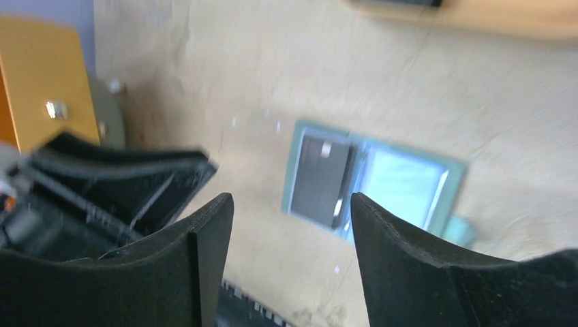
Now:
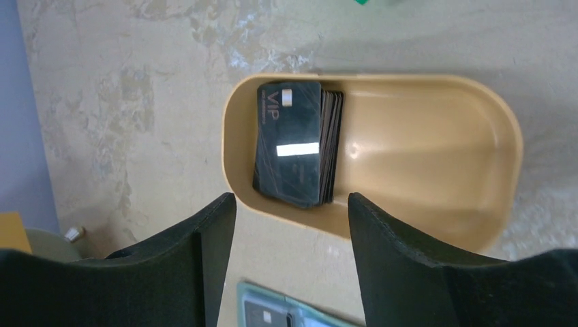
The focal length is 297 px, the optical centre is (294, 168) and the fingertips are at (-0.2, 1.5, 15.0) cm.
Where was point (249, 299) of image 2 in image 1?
[309, 133]
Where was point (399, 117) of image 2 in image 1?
out of view
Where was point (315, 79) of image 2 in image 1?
out of view
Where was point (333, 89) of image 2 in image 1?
out of view
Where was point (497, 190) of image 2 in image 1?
out of view
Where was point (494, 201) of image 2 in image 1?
out of view
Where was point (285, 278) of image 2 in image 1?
[351, 114]
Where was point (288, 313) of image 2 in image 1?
[351, 145]
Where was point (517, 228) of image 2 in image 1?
out of view
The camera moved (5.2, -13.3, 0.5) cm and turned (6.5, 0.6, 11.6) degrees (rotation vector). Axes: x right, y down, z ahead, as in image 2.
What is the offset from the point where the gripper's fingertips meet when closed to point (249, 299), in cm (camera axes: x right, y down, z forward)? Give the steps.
Match in image 1: (309, 133)
Lens distortion: small
With the camera's turn undone = (309, 133) rotated by (-6.5, -0.6, -11.6) degrees = (302, 165)
Parallax in y = 165 - 299 = -134 px
Pixels from centre = 165 - 168 = -3 px
Depth = (focal length * move down - pixels from centre * move ahead) / parallax = (297 * (-13.3) - (-3) * 0.5) / (-134) = (-3950.1 - (-1.5)) / (-134) = -3948.6 / (-134) = 29.5 cm
Right of the camera = (x - centre x) * depth / focal length = (249 - 294) * 29.5 / 297 = -4.5 cm
Down from the camera = (y - centre y) * depth / focal length = (299 - 168) * 29.5 / 297 = 13.0 cm
Offset = (right, down, depth) - fingertips = (-4.5, 13.0, 29.5) - (-0.2, 1.5, 15.0) = (-4.3, 11.5, 14.5) cm
Would the fingertips close on that exact spot? no
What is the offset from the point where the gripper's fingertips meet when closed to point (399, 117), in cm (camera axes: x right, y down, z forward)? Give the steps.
Match in image 1: out of view, so can't triangulate
Depth ~ 19.3 cm
Right of the camera = (x - centre x) * depth / focal length = (399 - 294) * 19.3 / 297 = 6.8 cm
Down from the camera = (y - centre y) * depth / focal length = (117 - 168) * 19.3 / 297 = -3.3 cm
Offset = (right, down, depth) - fingertips = (6.8, -3.3, 19.3) - (-0.2, 1.5, 15.0) = (7.0, -4.8, 4.3) cm
Would the fingertips close on that exact spot? no
